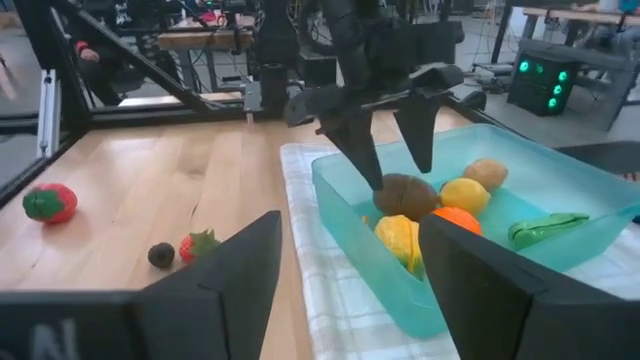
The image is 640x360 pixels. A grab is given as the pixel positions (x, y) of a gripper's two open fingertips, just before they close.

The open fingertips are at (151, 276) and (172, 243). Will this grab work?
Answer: Yes

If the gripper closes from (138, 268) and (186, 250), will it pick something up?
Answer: No

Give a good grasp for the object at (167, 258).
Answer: [[146, 277], [175, 243]]

